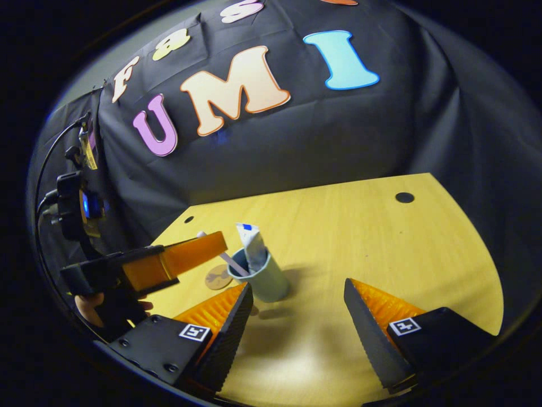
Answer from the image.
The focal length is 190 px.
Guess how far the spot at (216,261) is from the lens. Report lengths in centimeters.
46.5 cm
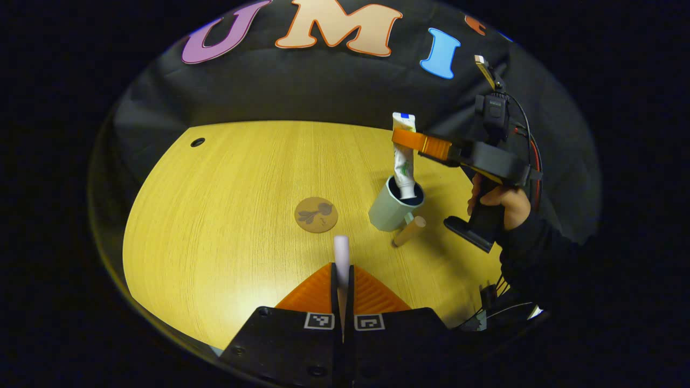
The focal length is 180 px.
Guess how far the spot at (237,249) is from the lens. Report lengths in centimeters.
23.1 cm
